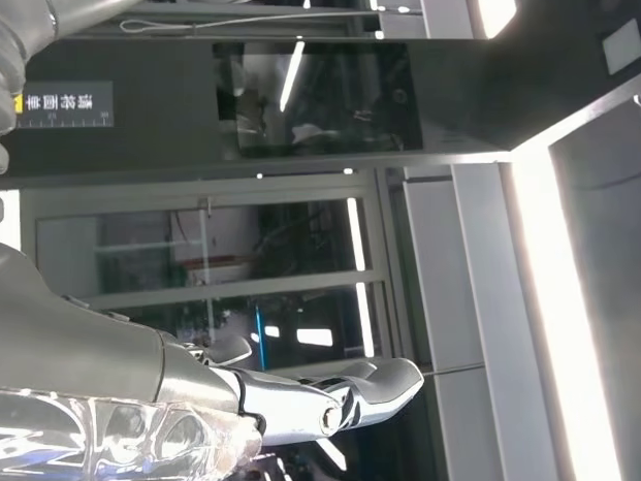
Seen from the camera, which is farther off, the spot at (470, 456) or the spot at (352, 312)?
spot at (352, 312)
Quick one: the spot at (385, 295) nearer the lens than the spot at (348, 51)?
no
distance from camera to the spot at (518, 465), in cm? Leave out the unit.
269
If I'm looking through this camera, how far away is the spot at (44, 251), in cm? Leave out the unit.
305
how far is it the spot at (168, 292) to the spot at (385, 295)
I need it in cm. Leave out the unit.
150
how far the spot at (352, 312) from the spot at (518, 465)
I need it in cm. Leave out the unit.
135
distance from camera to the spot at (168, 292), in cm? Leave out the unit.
311
